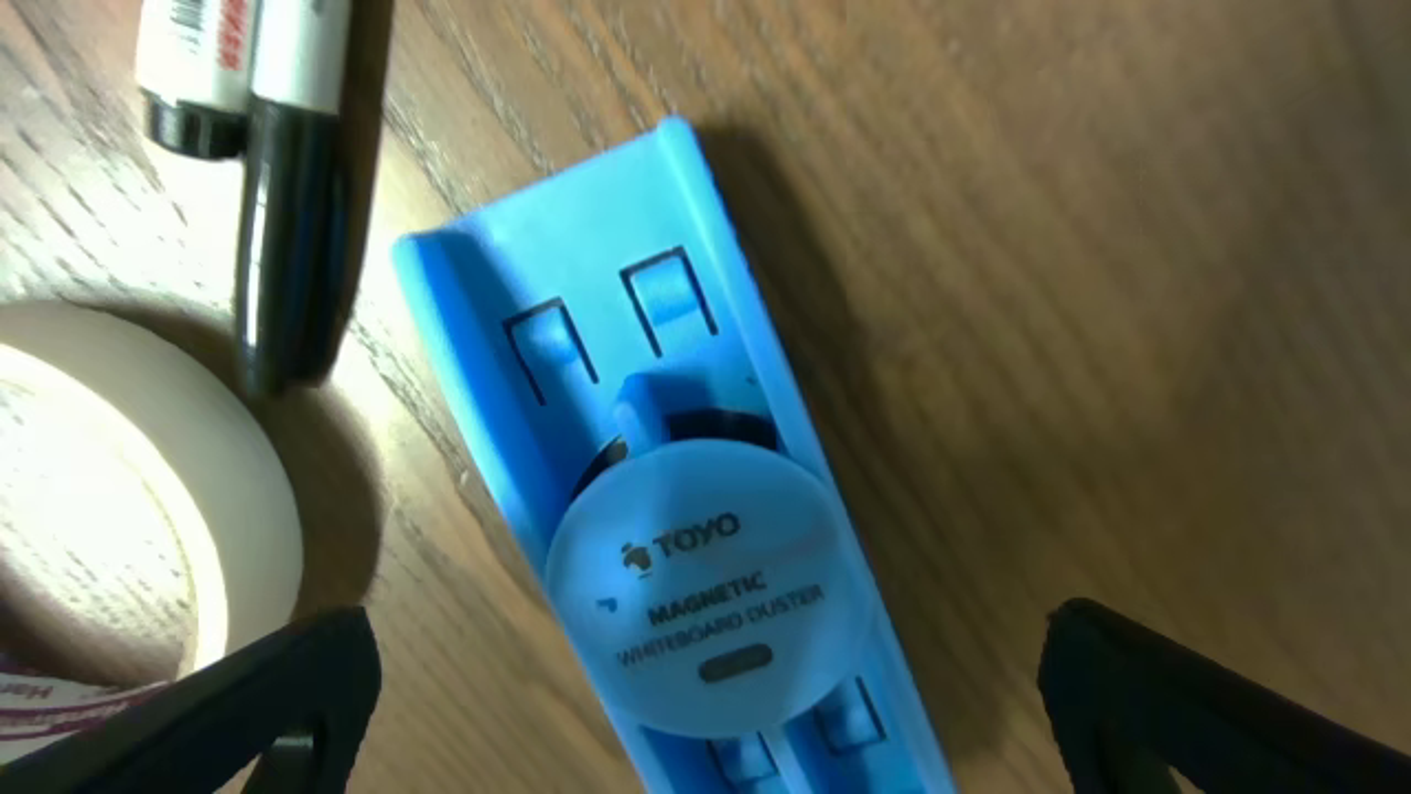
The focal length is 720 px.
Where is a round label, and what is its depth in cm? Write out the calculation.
Position in the image: (708, 594)
Endpoints: (580, 653), (845, 521)
Size in pixels = √((845 − 580)² + (653 − 521)²) = 296 px
True size ≈ 4.9 cm
Distance from the camera = focal length × true size ÷ size in pixels = 720 × 4.9 ÷ 296 = 11.9 cm
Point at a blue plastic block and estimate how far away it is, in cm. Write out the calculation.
Position in the image: (614, 376)
Endpoints: (534, 570), (821, 450)
Size in pixels = √((821 − 534)² + (570 − 450)²) = 311 px
True size ≈ 5.1 cm
Distance from the camera = focal length × true size ÷ size in pixels = 720 × 5.1 ÷ 311 = 11.8 cm
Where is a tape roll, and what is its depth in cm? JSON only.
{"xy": [164, 420], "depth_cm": 12.1}
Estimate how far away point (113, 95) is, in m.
0.123
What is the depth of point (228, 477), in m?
0.126
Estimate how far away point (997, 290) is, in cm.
13.0
